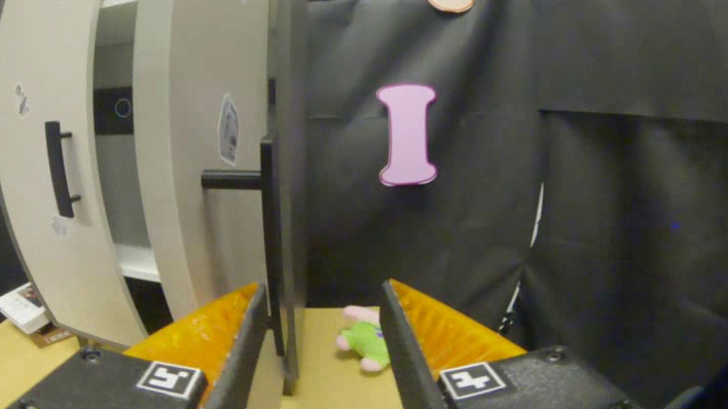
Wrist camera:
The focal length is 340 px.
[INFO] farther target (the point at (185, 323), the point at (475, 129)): The point at (475, 129)
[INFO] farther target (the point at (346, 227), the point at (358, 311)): The point at (346, 227)
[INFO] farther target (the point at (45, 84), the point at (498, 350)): The point at (45, 84)
